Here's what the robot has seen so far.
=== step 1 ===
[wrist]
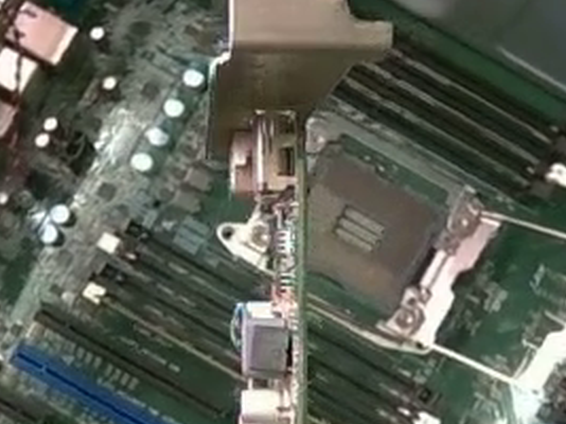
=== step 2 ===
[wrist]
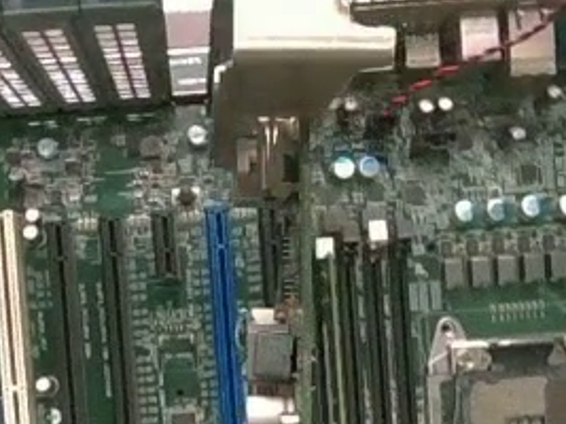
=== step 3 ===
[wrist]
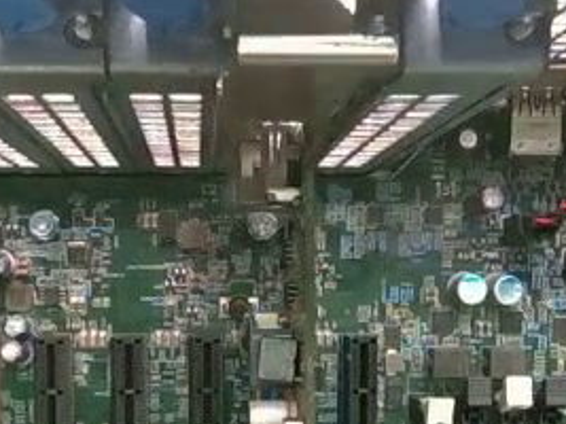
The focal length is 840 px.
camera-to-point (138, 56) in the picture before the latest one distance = 11 in
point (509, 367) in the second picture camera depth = 13 in
